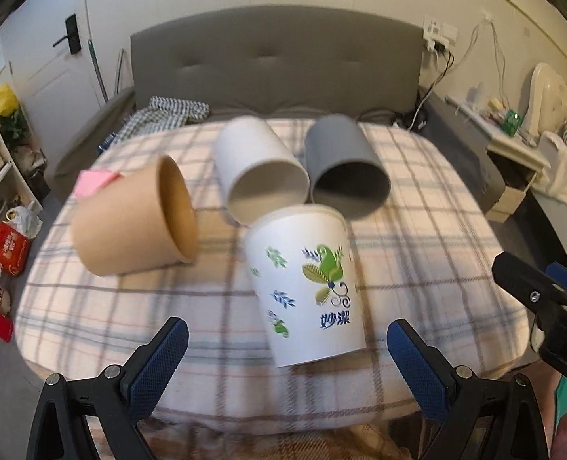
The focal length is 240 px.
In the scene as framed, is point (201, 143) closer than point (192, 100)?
Yes

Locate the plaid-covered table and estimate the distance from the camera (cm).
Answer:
[434,233], 21.3 cm

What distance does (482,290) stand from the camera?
0.555ft

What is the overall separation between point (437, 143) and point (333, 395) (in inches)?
32.33

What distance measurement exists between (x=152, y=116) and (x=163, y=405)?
0.895 meters

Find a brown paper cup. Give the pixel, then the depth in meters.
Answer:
(134, 222), 0.134 meters

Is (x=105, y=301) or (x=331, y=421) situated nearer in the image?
(x=331, y=421)

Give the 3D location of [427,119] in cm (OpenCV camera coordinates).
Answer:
(51.4, -41.3, 70.6)

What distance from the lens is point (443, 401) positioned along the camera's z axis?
0.162ft

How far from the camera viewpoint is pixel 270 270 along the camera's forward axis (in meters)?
0.125

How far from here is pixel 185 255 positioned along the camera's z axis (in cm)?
18.3

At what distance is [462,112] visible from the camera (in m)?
0.722

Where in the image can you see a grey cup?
(345, 166)

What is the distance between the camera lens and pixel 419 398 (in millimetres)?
63

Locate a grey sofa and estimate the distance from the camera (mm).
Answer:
[276, 60], 710 mm

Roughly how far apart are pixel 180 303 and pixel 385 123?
35.10 inches

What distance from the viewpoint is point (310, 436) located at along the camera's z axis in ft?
0.358

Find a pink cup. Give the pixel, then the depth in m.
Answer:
(94, 180), 0.184 m

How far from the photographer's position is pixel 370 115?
0.808 metres

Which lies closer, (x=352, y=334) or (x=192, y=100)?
(x=352, y=334)

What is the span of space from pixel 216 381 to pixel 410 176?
11.76 inches

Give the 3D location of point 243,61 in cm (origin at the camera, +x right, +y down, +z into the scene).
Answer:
(-14.3, -61.0, 71.3)

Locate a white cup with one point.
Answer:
[260,170]
